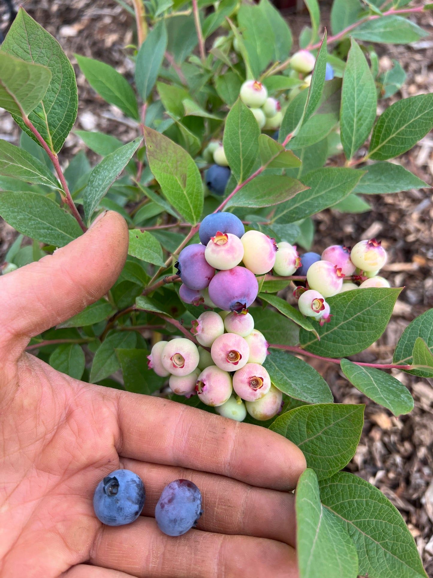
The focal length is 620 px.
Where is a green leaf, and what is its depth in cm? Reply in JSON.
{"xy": [356, 102], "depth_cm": 26.0}
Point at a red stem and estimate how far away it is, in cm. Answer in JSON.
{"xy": [58, 172], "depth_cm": 23.0}
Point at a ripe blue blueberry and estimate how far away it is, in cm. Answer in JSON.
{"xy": [178, 507], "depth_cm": 23.3}
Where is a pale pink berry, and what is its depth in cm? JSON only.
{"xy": [259, 252], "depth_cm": 21.2}
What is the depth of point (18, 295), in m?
0.226
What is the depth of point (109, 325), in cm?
28.2
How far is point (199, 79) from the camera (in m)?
0.329
